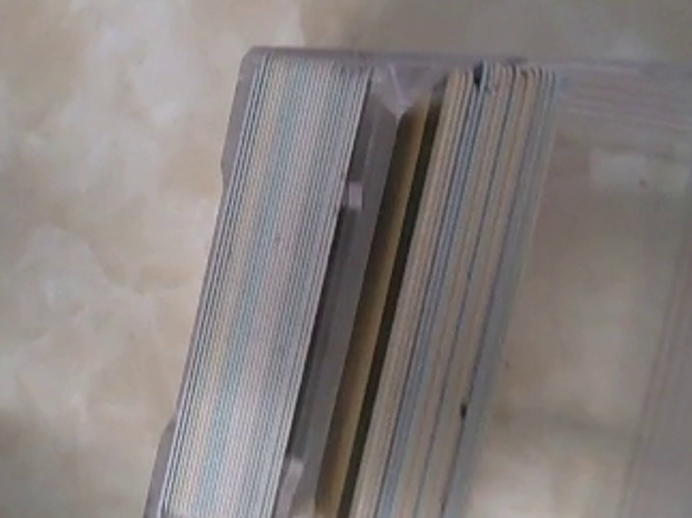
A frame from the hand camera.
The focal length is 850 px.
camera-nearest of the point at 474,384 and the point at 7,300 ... the point at 474,384
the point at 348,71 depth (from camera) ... 14.6 centimetres
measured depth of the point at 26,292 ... 24.9 centimetres
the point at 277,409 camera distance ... 14.7 centimetres
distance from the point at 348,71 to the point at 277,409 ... 6.0 centimetres
